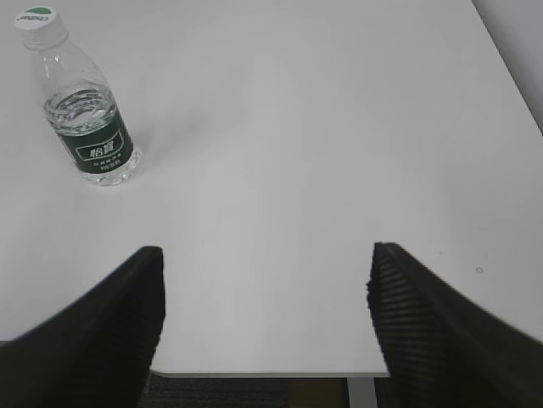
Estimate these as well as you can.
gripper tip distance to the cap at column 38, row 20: 294 mm.
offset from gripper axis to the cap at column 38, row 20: 165 mm to the left, 58 mm up.
